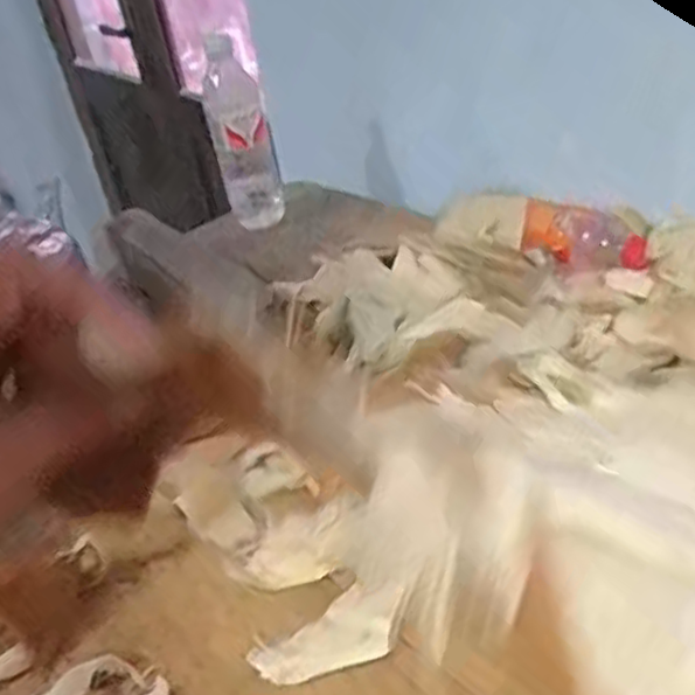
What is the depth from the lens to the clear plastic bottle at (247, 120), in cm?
102.8
